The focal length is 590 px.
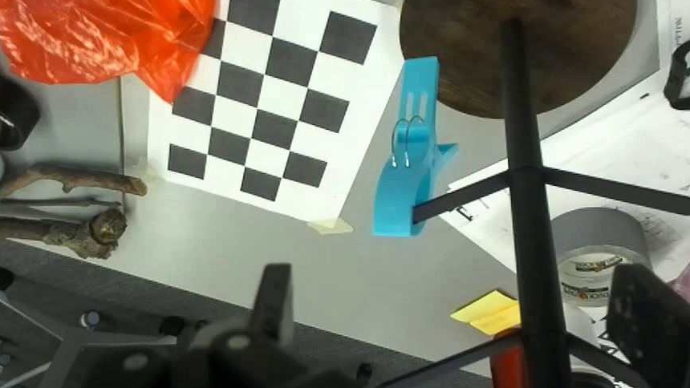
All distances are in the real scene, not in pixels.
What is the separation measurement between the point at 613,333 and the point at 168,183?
0.567 metres

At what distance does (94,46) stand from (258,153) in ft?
0.590

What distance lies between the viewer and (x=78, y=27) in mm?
494

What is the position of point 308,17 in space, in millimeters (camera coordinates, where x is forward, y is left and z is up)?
(481, 30, 144)

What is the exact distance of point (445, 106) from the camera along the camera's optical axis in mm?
521

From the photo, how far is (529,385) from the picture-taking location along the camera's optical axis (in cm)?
25.0

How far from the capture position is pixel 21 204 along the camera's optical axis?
0.711 m

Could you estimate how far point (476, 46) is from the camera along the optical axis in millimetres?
461

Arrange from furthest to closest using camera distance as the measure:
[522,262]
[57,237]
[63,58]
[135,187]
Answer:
[57,237] > [135,187] > [63,58] > [522,262]

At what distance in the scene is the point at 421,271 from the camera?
69.6 centimetres

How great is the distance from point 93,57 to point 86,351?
2.061 metres

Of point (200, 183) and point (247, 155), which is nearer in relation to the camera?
point (247, 155)

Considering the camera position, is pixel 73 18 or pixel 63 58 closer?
pixel 73 18

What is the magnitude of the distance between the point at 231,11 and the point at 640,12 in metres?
0.314

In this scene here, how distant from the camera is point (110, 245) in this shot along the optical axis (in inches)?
27.69

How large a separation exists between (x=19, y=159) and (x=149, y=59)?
25.4cm

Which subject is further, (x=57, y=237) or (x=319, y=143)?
(x=57, y=237)

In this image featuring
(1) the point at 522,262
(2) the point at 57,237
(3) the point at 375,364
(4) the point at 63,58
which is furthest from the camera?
(3) the point at 375,364

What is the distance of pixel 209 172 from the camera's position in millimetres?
630

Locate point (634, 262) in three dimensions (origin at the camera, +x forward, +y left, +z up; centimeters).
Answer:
(56.6, -27.6, -6.6)

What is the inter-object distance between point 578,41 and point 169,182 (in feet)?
1.428

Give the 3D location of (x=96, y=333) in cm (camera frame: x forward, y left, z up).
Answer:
(223.0, 95.4, -53.5)

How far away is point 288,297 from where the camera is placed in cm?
14.0
